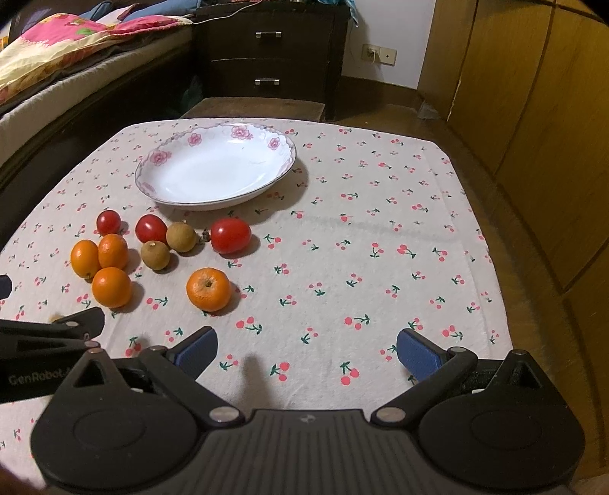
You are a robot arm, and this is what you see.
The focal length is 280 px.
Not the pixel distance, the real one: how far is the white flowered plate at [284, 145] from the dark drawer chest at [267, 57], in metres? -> Roughly 0.836 m.
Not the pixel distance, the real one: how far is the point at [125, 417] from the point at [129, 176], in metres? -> Roughly 0.375 m.
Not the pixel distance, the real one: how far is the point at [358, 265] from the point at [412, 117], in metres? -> Roughly 1.331 m.
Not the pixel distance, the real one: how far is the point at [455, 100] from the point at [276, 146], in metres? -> Roughly 0.977 m.
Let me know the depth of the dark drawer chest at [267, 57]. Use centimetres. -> Around 85.2 cm.
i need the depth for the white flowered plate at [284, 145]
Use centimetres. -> The depth is 32.2 cm.
